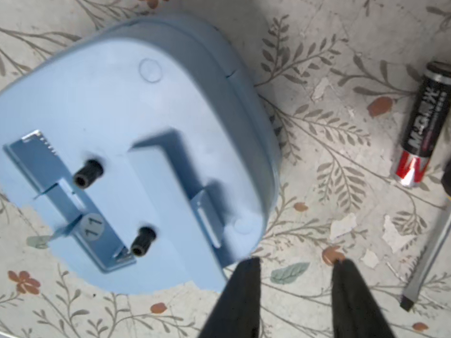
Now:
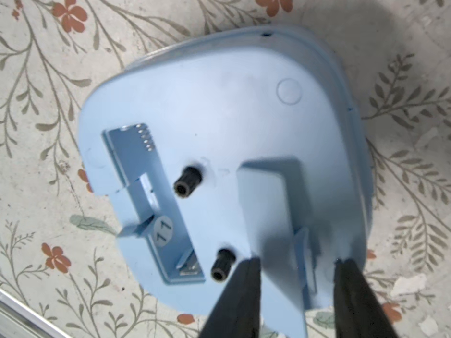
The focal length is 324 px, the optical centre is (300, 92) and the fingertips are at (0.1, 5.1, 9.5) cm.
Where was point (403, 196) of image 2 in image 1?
[315, 147]
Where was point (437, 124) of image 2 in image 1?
[326, 74]
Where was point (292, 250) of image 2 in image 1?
[193, 213]
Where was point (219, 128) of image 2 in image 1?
[101, 118]
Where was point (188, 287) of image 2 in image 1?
[124, 271]
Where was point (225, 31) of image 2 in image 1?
[103, 31]
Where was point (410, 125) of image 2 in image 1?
[303, 80]
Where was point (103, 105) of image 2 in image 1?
out of view
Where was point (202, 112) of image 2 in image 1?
[83, 107]
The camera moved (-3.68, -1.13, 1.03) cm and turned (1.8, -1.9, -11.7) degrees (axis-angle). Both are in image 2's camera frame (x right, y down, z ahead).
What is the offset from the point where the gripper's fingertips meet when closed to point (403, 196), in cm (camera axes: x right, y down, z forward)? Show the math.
Match in image 1: (315, 147)
Lens distortion: small
With the camera's turn undone = (315, 147) rotated by (-1.8, 1.9, 11.7) degrees = (313, 161)
Disparity in x = 313 - 403 = -90 px
Pixels from centre = 313 - 300 = 13 px
Depth = (focal length * move right - pixels from centre * move ahead) / disparity = (324 * (-3.68) - 13 * 1.03) / (-90) = (-1192.32 - 13.39) / (-90) = -1205.71 / (-90) = 13.4 cm
Right of the camera ≈ 4.2 cm
Down from the camera ≈ 4.0 cm
From the fingertips = (right, down, depth) - fingertips = (4.2, 4.0, 13.4) - (0.1, 5.1, 9.5) = (4.1, -1.1, 3.9) cm
Between the fingers? no
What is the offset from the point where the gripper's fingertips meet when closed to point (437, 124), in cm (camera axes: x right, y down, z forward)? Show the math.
Match in image 1: (326, 74)
Lens distortion: small
With the camera's turn undone = (326, 74) rotated by (-1.8, 1.9, 11.7) degrees = (339, 91)
Disparity in x = 339 - 437 = -98 px
Pixels from centre = 339 - 300 = 39 px
Depth = (focal length * move right - pixels from centre * move ahead) / disparity = (324 * (-3.68) - 39 * 1.03) / (-98) = (-1192.32 - 40.17) / (-98) = -1232.49 / (-98) = 12.6 cm
Right of the camera = (x - centre x) * depth / focal length = (437 - 300) * 12.6 / 324 = 5.3 cm
Down from the camera = (y - centre y) * depth / focal length = (124 - 92) * 12.6 / 324 = 1.2 cm
From the fingertips = (right, down, depth) - fingertips = (5.3, 1.2, 12.6) - (0.1, 5.1, 9.5) = (5.2, -3.9, 3.1) cm
Between the fingers? no
